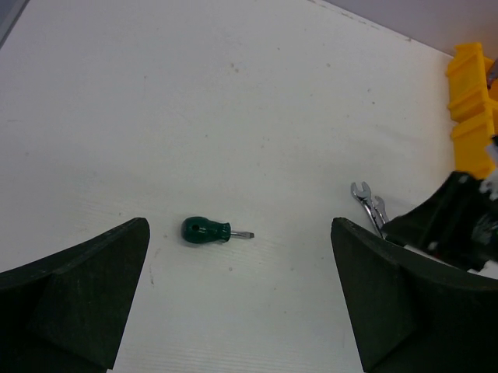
Question: Tap the green screwdriver seen at (199, 229) on its side nearest the silver wrench seen at (362, 196). Does it scoot left or right as the camera sees it?
A: left
B: right
Answer: A

Question: Sideways bump of the silver wrench seen at (362, 196) with the gripper: leading edge is left or right, camera view?
A: right
B: left
Answer: A

